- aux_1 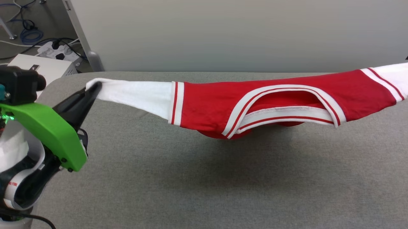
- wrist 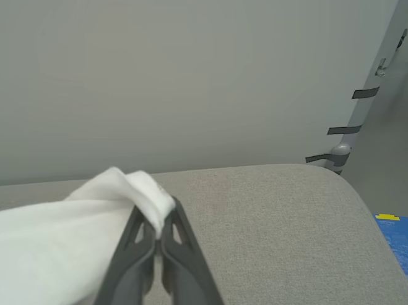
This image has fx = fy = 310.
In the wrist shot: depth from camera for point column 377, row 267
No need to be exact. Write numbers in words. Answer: Forty-two centimetres
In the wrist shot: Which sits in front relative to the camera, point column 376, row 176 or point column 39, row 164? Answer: Point column 39, row 164
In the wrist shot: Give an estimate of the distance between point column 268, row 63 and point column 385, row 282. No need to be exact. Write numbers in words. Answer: Thirty-nine centimetres
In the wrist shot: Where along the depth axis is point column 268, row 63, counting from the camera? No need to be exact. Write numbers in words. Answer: Sixty centimetres
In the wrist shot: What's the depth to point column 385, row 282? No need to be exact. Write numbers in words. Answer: Forty-one centimetres
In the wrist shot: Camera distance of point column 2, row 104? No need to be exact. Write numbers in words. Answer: Sixty centimetres
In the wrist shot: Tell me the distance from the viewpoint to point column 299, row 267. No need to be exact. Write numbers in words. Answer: Forty-one centimetres
